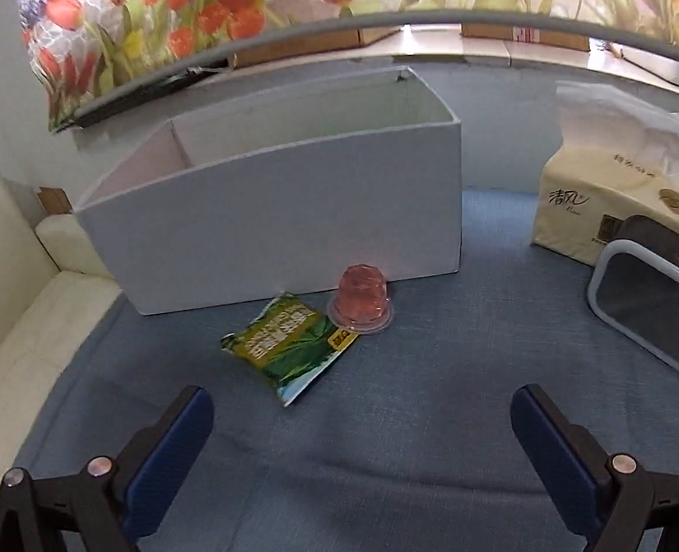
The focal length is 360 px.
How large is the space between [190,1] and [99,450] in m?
0.513

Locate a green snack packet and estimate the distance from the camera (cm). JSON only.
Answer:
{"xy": [291, 344], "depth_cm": 23.0}

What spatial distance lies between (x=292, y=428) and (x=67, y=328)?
2.778 ft

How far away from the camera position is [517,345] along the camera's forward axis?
211mm

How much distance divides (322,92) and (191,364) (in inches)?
11.87

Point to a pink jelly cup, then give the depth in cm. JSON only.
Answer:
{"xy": [361, 294], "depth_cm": 24.0}

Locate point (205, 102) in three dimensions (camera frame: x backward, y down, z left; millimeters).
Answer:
(-503, -280, 219)

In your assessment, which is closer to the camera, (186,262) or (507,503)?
(507,503)

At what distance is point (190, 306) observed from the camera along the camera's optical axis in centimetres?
29.2

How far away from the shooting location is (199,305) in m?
0.291

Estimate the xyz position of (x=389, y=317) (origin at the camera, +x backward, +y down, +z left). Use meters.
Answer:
(-0.247, 0.029, -0.035)

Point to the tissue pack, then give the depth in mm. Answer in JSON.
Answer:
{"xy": [616, 210], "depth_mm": 198}

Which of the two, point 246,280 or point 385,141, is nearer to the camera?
point 385,141

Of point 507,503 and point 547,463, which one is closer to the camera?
point 547,463

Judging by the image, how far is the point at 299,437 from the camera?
196mm

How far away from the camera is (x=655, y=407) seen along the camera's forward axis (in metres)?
0.148

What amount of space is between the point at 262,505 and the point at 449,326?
16.5 cm

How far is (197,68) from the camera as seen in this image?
0.467 metres

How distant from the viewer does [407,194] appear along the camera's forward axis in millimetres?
223

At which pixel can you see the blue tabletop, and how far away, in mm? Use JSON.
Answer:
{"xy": [365, 495], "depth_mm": 164}

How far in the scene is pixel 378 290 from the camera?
0.783ft
